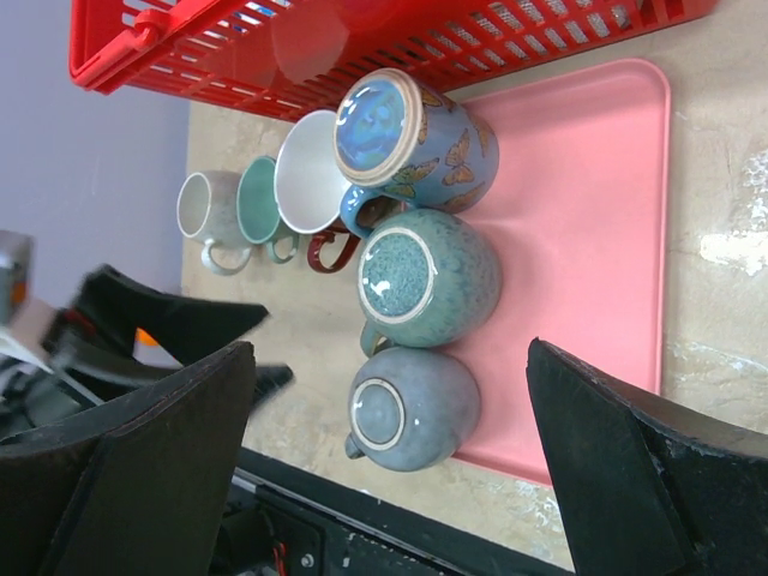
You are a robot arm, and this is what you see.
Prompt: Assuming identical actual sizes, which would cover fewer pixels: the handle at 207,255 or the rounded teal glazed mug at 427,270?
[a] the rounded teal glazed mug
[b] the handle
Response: b

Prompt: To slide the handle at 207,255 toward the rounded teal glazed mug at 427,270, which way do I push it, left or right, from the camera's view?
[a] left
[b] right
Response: b

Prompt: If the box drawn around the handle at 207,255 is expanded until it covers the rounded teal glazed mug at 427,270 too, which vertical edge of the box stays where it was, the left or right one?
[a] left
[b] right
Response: a

